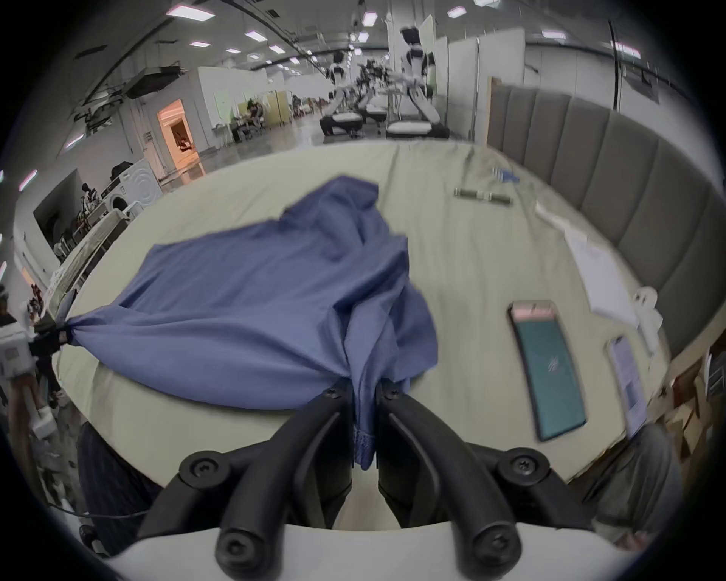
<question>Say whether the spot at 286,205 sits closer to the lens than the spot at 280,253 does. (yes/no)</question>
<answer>no</answer>
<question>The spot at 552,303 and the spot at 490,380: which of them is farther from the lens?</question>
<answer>spot at 552,303</answer>
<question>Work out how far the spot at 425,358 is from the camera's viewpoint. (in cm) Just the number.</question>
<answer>17.4</answer>
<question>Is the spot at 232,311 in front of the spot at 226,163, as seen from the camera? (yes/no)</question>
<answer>yes</answer>
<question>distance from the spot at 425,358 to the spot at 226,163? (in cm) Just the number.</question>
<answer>474.6</answer>
